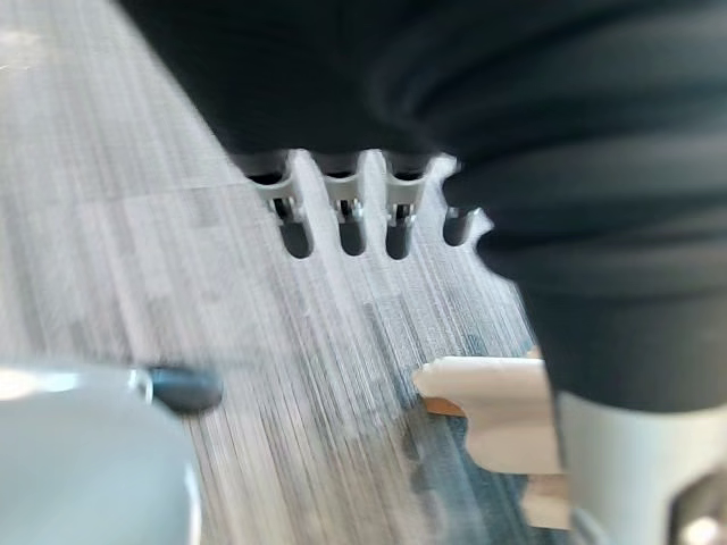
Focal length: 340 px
- Relative to the camera, is the point at x=410, y=181 nearer than the point at x=119, y=249?
- Yes
- Based on this photo, what's the distance between the point at x=119, y=249 and the point at x=116, y=115?
- 20.1 cm
- Compute the depth of the point at x=116, y=115 in camera coordinates.
- 49.8 cm
- What is the depth value of the point at x=618, y=184?
- 5.0 cm
- How far is the point at x=7, y=241 from me, looking through this camera?
- 42.9 cm
- From the camera, how far is the point at x=168, y=336?
- 48.5 cm
- Where along the depth axis is the point at x=244, y=502, counting from the camera?
- 49.9 cm
